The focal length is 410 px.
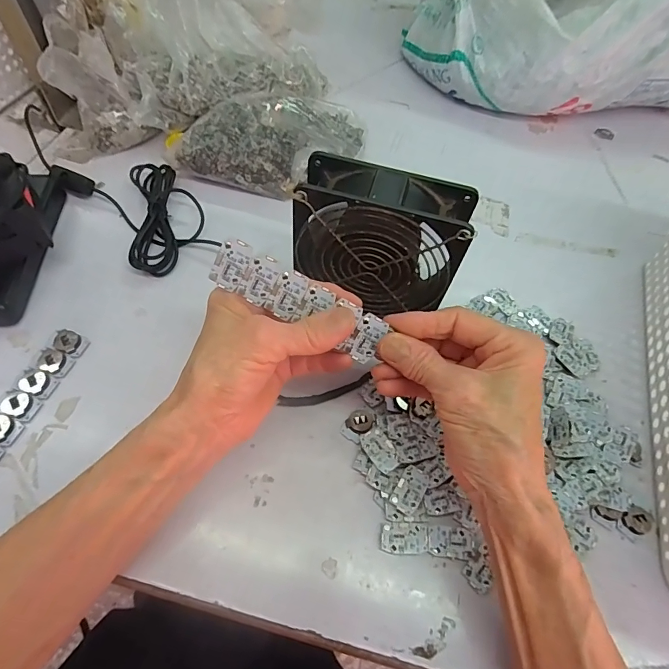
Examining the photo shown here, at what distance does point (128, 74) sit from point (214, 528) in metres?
0.436

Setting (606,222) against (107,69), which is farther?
(606,222)

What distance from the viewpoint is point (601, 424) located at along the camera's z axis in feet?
0.993

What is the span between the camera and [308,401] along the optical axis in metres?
0.306

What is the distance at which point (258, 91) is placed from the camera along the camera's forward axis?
0.415 m

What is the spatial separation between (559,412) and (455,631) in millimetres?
163

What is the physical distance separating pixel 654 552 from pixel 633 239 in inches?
12.25

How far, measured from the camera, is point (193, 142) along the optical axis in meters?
0.398

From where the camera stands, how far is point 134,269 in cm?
35.6

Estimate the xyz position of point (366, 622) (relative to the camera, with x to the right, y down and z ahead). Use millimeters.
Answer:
(19, 169, 241)

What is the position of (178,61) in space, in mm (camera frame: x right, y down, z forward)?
(-156, -273, 410)

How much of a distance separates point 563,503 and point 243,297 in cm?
24.7

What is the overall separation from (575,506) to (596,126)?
1.640 ft

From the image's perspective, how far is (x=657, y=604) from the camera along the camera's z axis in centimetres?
25.4

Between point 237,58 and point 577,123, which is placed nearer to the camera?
point 237,58

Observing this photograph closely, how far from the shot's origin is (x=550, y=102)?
496mm

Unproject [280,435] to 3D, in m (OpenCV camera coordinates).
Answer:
(-0.039, 0.072, 0.294)

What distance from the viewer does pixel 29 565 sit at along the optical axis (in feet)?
0.662

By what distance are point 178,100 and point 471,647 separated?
0.514 meters

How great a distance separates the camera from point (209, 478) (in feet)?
0.896

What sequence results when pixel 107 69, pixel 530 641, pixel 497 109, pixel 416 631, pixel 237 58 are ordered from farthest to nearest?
pixel 497 109 > pixel 237 58 > pixel 107 69 > pixel 416 631 > pixel 530 641

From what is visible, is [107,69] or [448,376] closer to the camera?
[448,376]

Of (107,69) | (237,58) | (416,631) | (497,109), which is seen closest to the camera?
(416,631)
